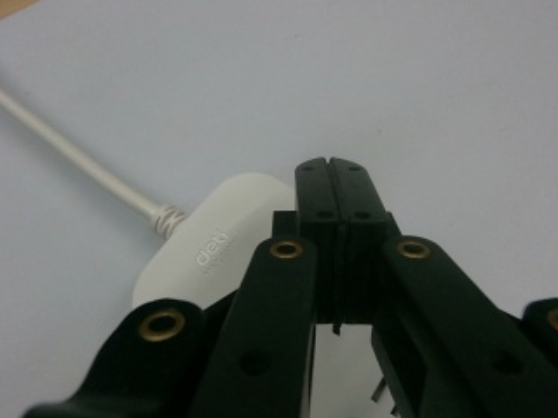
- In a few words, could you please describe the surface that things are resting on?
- A plain, pale tabletop-like surface
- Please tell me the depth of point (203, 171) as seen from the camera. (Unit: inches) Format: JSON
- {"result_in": 7.1}
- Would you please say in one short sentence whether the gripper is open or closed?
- The gripper is closed.
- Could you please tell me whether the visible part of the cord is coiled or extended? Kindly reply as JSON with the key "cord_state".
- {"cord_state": "extended"}
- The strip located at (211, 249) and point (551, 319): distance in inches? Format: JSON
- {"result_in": 3.8}
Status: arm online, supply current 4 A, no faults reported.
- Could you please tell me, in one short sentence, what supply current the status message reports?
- The reported supply current is 4 A.
